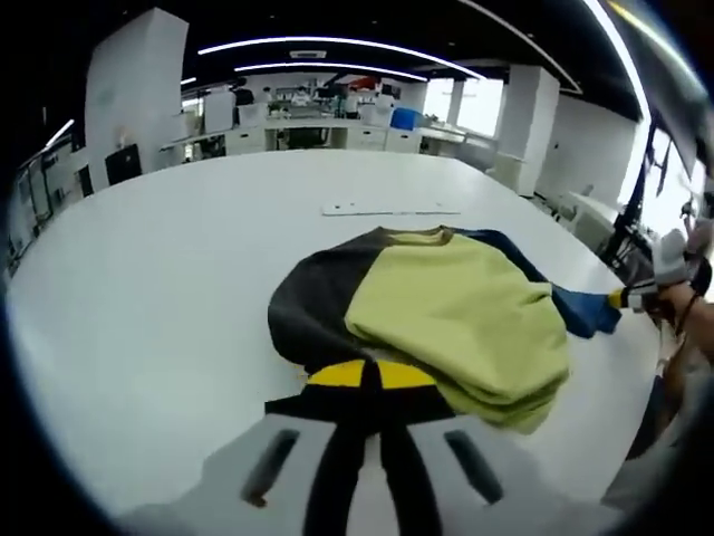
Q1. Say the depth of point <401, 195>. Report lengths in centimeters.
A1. 52.0 centimeters

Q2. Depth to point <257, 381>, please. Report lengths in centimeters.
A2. 16.5 centimeters

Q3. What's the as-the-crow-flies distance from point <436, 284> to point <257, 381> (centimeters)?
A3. 22.5 centimeters

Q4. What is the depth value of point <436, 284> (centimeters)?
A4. 28.0 centimeters

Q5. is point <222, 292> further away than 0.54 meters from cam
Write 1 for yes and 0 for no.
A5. 0

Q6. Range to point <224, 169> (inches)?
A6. 24.4 inches

